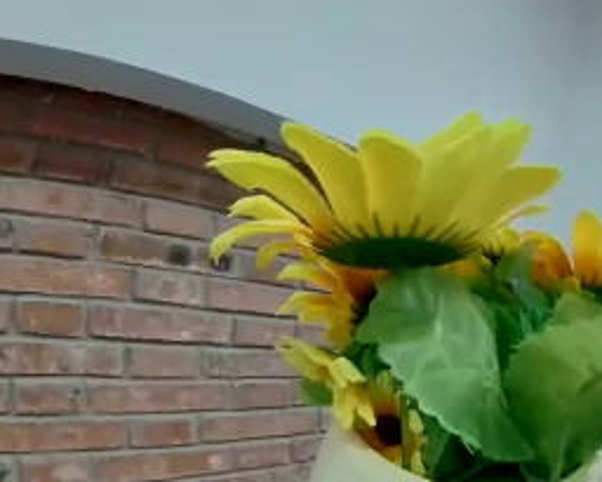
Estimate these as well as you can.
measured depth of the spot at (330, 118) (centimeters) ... 65
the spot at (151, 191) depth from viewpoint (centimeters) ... 64
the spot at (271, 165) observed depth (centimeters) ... 9
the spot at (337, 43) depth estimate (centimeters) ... 68
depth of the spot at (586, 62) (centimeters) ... 121
